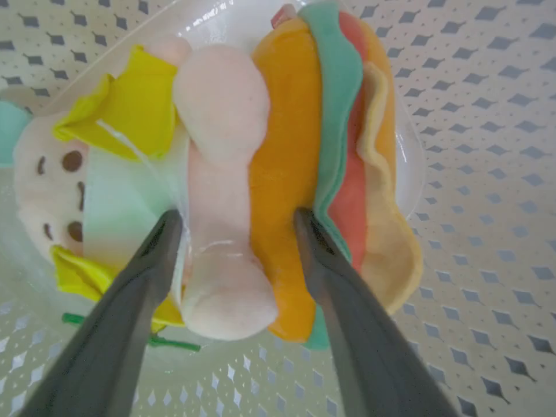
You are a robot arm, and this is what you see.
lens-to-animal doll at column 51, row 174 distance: 98 mm
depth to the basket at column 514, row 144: 132 mm
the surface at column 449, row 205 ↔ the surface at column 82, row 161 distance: 187 mm
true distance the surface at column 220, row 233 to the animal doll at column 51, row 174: 70 mm
